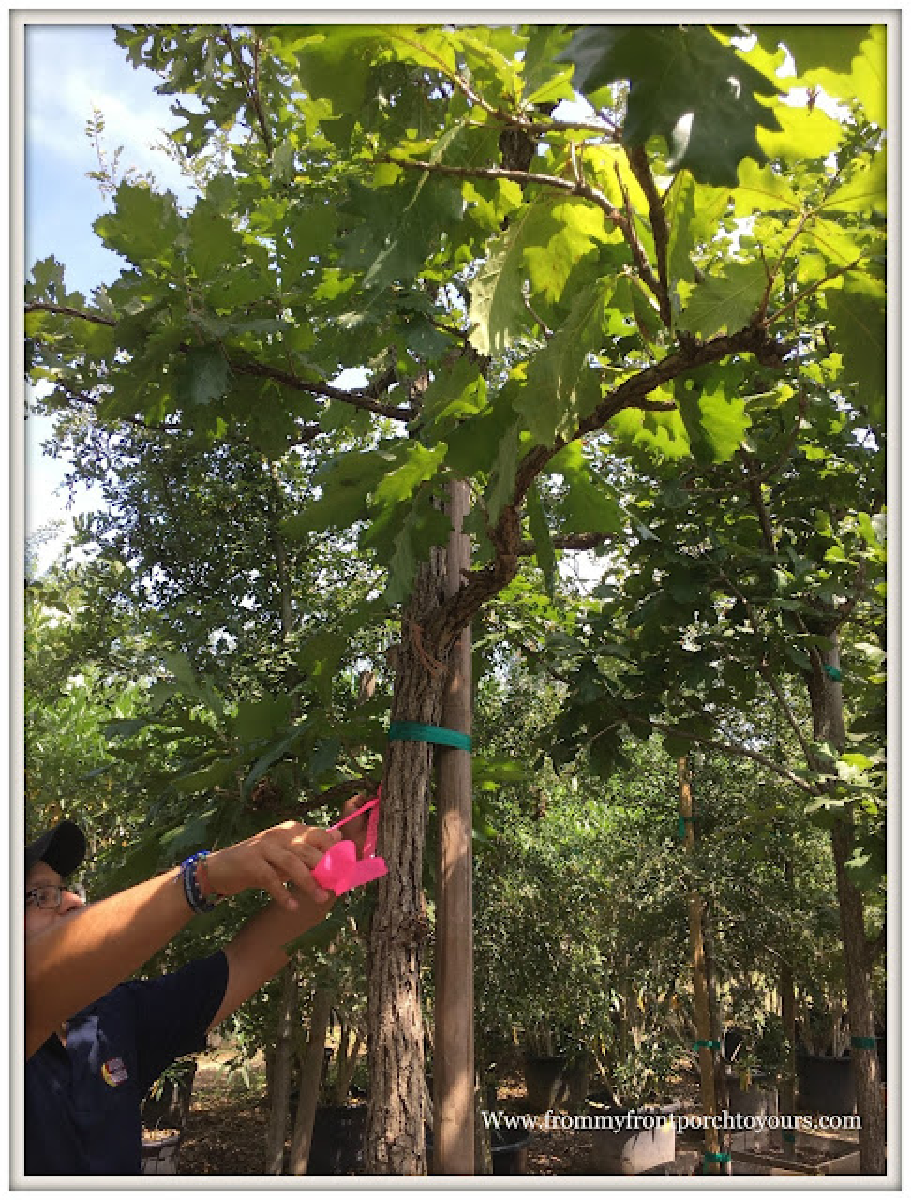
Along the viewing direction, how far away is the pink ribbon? 7.6 ft, roughly.
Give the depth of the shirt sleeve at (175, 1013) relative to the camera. It's roughly 8.7 ft from the lens.
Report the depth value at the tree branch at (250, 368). Approximately 9.6 ft.
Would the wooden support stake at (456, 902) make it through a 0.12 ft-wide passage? nope
